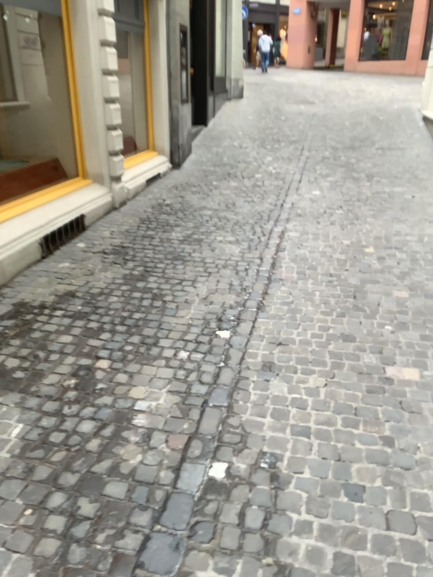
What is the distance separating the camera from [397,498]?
190 cm

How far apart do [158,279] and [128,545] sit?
2355 mm

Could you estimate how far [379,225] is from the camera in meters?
4.88

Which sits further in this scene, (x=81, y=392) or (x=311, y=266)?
(x=311, y=266)

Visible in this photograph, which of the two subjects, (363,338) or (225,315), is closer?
(363,338)

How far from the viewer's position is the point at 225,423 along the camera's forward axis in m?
2.33

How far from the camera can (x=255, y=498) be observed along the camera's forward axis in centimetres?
192

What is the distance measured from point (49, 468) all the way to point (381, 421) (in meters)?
1.56

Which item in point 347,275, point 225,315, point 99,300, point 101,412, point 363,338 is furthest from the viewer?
point 347,275

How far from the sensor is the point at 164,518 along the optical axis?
1.84m

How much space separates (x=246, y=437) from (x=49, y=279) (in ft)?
7.72

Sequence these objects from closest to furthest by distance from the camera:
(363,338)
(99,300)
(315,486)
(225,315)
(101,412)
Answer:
(315,486)
(101,412)
(363,338)
(225,315)
(99,300)

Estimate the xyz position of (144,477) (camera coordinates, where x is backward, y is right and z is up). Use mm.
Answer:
(-2020, -303, -834)

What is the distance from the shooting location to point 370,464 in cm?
207

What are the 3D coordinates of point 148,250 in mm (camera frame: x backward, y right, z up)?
(-4426, -623, 299)

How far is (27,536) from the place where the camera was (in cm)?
175

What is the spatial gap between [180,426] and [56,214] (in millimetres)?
3022

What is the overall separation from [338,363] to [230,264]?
163cm

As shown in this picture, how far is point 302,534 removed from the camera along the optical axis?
1.76 meters

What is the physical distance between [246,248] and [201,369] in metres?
1.91

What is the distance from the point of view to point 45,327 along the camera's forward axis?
3195mm

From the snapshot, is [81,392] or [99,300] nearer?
[81,392]

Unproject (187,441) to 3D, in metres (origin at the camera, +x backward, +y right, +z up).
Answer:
(-2.21, -0.13, -0.75)
